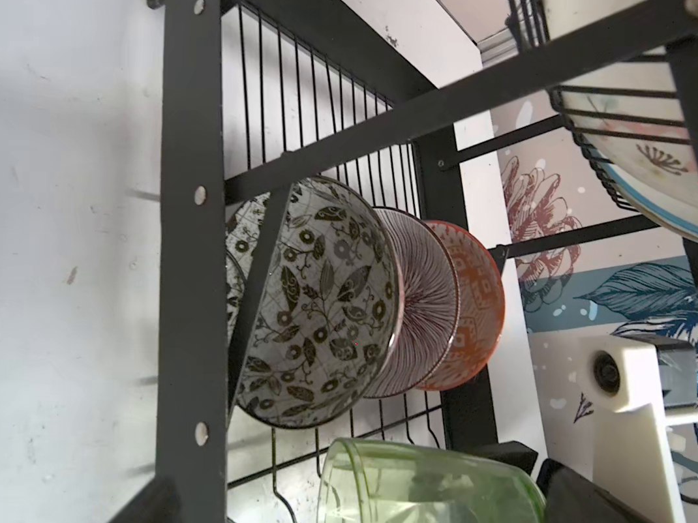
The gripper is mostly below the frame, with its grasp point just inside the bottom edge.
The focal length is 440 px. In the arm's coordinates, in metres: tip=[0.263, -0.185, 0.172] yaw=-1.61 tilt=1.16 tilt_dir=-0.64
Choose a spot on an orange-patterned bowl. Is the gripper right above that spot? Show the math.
Orange-patterned bowl: at (483, 308)
Going straight down, the gripper lands at: (48, 468)
Gap right in the picture: about 0.201 m
Gap up in the picture: about 0.086 m
Picture right, in the arm's axes = (cos(yaw), sin(yaw)) = (cos(-1.61), sin(-1.61)) = (-0.039, -0.999)
Picture up, in the arm's axes = (-sin(yaw), cos(yaw)) = (0.999, -0.039)
Move = gap right * picture right + gap up * picture up = 0.201 * (-0.039, -0.999) + 0.086 * (0.999, -0.039) = (0.078, -0.204) m
New position = tip + move = (0.263, -0.185) + (0.078, -0.204) = (0.341, -0.389) m
Distance to move = sqrt(0.078^2 + (-0.204)^2) = 0.218 m
Lined up (within 0.02 m)? 0.218 >= 0.02, so no
